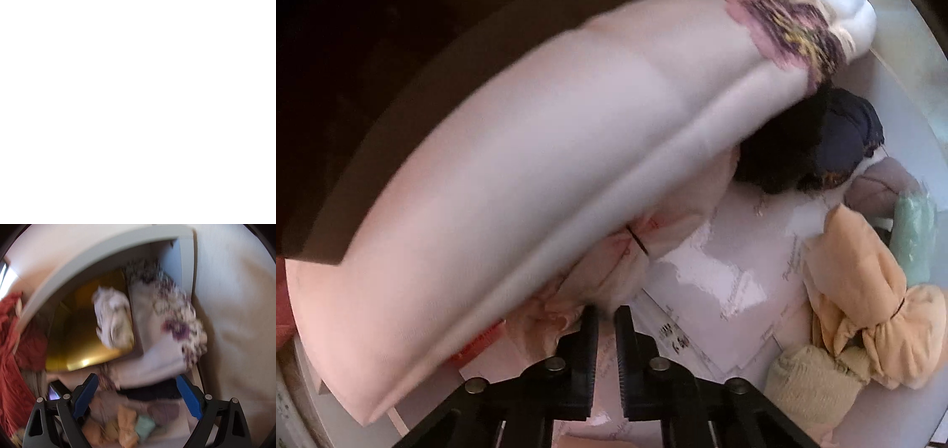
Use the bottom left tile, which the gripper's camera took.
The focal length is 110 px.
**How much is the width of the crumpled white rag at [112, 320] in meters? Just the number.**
0.065

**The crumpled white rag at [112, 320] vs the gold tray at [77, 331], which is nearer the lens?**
crumpled white rag

